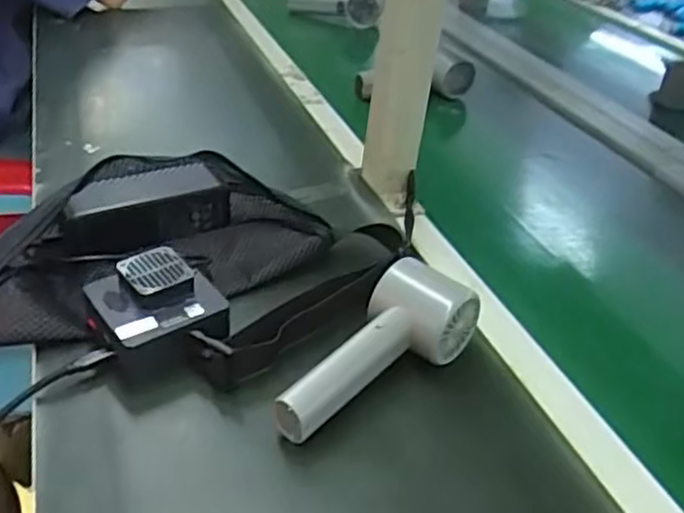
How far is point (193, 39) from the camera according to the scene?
1.061 meters

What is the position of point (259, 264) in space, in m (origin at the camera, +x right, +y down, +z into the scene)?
(-0.064, 0.007, 0.566)

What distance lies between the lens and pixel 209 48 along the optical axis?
1.043 m

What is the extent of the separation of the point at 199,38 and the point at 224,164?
555mm

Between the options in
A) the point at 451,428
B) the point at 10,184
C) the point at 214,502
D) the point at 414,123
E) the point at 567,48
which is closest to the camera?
the point at 214,502

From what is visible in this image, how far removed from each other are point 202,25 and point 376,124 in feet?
1.787

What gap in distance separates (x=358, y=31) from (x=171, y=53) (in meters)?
0.334

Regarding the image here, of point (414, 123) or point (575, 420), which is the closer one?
point (575, 420)

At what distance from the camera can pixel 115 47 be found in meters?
1.037

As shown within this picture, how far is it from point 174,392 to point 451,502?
18.6cm

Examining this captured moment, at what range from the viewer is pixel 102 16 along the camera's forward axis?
1180 mm

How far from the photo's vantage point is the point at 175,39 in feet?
3.500

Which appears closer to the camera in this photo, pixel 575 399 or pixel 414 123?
pixel 575 399

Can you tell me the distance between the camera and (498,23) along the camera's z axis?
1.442 meters

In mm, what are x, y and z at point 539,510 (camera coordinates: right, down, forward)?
(108, 138, 401)

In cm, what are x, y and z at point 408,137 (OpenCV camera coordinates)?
(6.0, -10.8, 66.2)

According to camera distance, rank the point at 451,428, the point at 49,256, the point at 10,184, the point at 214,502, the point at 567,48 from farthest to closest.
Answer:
the point at 567,48
the point at 10,184
the point at 49,256
the point at 451,428
the point at 214,502

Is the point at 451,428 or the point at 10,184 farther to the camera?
the point at 10,184

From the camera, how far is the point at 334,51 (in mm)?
1232

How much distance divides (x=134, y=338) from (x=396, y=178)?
305 millimetres

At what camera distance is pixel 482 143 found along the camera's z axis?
0.981m

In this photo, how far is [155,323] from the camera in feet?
1.542

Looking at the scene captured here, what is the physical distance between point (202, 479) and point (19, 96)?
0.993m
